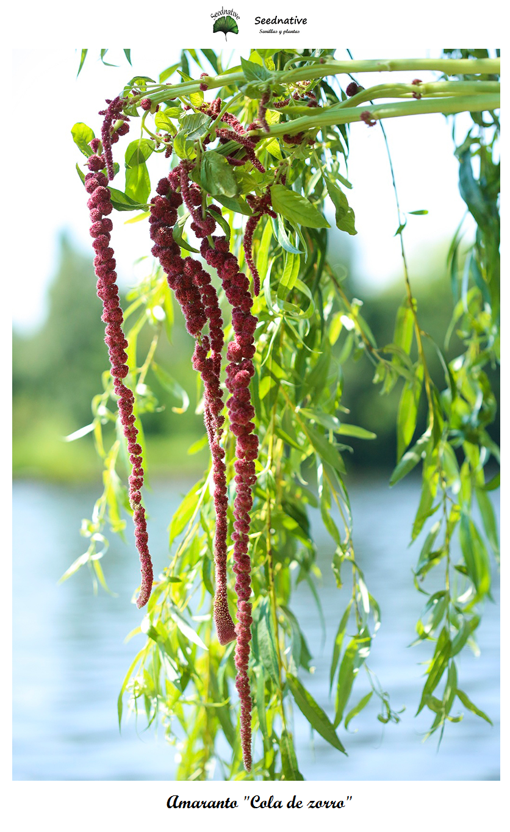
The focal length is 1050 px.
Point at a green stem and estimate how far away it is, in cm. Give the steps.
Position in the image: (334, 68)
Edges: (140, 96), (499, 61)
Size in the image = sqrt((499 - 140)^2 + (96 - 61)^2) = 361 px
Real size ≈ 25.3 cm
Depth = focal length * real size / size in the image = 1050 * 25.3 / 361 = 73.6 cm
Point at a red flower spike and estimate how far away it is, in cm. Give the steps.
Position in the image: (121, 372)
Edges: (112, 102), (146, 601)
Size in the image = sqrt((146 - 112)^2 + (601 - 102)^2) = 500 px
Real size ≈ 34.4 cm
Depth = focal length * real size / size in the image = 1050 * 34.4 / 500 = 72.2 cm
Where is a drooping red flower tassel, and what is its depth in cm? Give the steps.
Position in the image: (242, 466)
Edges: (221, 237), (251, 770)
Size in the image = sqrt((251 - 221)^2 + (770 - 237)^2) = 534 px
Real size ≈ 36.0 cm
Depth = focal length * real size / size in the image = 1050 * 36.0 / 534 = 70.8 cm
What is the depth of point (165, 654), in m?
1.065
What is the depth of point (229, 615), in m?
0.718
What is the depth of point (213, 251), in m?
0.717
